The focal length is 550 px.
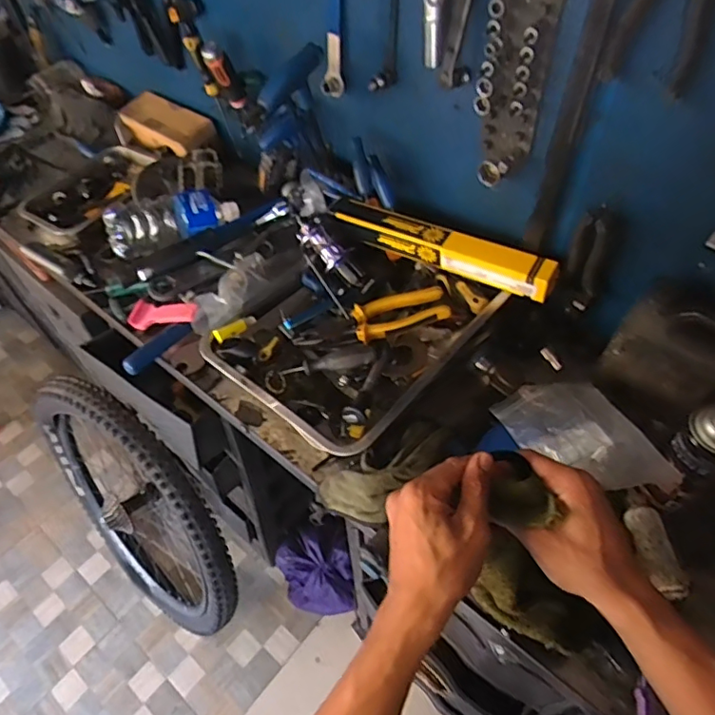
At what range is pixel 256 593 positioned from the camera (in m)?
1.438

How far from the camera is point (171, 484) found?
100.8 cm

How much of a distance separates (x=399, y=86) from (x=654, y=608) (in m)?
0.670

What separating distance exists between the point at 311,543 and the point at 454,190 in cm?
92.0

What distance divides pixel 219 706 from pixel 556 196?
131.3 cm

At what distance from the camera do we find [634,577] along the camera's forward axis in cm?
38.6

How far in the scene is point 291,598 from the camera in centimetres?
140.0

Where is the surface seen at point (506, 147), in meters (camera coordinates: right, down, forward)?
(0.186, -0.262, 0.682)

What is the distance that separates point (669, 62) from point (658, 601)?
0.471m

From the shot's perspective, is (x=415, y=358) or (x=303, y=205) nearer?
(x=415, y=358)

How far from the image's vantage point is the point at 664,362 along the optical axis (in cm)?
65.4

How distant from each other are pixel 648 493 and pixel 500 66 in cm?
52.2

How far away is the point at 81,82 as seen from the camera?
1.208 meters

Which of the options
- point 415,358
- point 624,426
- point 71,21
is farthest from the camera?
point 71,21

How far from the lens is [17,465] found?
1689 mm

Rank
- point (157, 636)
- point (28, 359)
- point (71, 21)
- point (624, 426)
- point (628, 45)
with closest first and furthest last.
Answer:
point (628, 45) → point (624, 426) → point (71, 21) → point (157, 636) → point (28, 359)

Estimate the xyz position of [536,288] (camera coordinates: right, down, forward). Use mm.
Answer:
(237, -91, 722)

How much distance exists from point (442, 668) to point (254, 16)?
103.0 centimetres

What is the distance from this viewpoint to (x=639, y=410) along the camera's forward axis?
735 millimetres

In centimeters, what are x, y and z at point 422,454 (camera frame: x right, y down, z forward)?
(7.7, 11.5, 64.6)

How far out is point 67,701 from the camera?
1.303 m

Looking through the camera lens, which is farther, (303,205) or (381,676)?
(303,205)

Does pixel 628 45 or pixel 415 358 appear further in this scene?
pixel 415 358
